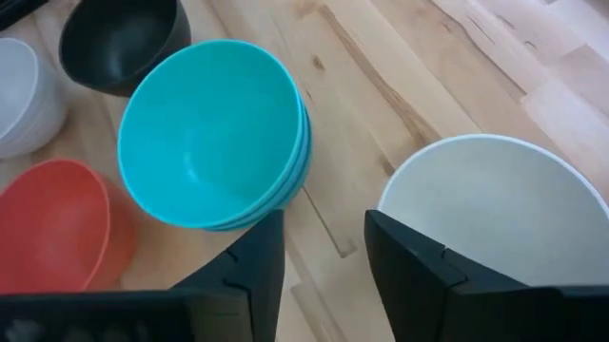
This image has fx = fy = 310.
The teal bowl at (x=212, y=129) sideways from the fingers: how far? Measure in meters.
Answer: 0.099 meters left.
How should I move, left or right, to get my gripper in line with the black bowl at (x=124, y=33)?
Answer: Pretty sure it's left.
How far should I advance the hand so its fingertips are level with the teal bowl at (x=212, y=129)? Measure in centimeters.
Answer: I'd say 20.3 centimeters.
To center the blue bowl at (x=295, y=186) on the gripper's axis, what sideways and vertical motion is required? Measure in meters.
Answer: The alignment correction needed for the blue bowl at (x=295, y=186) in the gripper frame is 0.016 meters left and 0.046 meters down.
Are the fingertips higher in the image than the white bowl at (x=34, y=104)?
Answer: No.
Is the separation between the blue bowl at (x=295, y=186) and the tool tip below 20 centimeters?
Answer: yes
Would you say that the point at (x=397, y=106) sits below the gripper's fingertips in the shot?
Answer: No.
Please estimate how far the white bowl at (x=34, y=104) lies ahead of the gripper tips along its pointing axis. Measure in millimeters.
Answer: Estimated 250 millimeters.
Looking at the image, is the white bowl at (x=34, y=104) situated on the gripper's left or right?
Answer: Left, I think.
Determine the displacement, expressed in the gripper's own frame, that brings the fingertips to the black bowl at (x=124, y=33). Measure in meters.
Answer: Go 0.236 meters left, 0.080 meters up and 0.328 meters forward.
